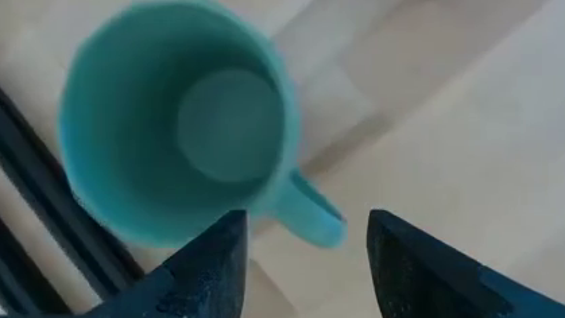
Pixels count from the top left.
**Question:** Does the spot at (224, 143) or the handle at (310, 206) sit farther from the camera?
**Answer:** The spot at (224, 143)

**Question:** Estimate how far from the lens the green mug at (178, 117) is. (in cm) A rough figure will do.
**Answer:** 24cm

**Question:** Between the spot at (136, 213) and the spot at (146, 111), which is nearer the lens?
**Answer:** The spot at (136, 213)

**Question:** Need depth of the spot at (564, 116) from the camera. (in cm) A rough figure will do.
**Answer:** 23cm

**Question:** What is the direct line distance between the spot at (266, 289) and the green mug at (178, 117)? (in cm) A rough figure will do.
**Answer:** 11cm

